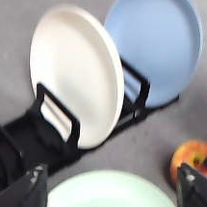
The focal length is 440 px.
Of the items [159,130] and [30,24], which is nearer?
[159,130]

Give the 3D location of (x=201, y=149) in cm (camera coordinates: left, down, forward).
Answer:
(-13.2, 6.2, 58.5)

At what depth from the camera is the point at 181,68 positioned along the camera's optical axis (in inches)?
26.32

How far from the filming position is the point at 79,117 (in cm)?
65.2

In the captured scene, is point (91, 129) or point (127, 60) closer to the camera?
point (91, 129)

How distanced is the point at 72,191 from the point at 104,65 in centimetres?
17.5

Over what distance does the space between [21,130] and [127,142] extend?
0.164 meters

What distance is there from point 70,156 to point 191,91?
0.828ft

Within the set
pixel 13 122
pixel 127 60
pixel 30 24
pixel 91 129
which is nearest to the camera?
pixel 91 129

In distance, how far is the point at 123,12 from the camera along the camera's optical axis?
729 millimetres

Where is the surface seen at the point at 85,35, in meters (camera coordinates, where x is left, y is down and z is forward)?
(0.025, -0.095, 0.606)

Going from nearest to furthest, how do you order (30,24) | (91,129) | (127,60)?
(91,129)
(127,60)
(30,24)

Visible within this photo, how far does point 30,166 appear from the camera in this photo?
2.076 ft

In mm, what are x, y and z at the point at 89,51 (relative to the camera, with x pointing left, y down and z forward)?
(19, -73, 610)

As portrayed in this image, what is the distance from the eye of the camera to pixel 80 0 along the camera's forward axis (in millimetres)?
928

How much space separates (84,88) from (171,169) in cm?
17.2

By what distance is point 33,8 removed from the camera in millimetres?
905

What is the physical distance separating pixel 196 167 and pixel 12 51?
0.415 metres

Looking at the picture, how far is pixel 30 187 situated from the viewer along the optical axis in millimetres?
114

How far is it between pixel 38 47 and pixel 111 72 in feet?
0.511

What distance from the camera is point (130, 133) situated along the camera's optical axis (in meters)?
0.689

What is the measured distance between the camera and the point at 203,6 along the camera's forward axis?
36.65 inches

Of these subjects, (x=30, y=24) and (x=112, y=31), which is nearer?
(x=112, y=31)
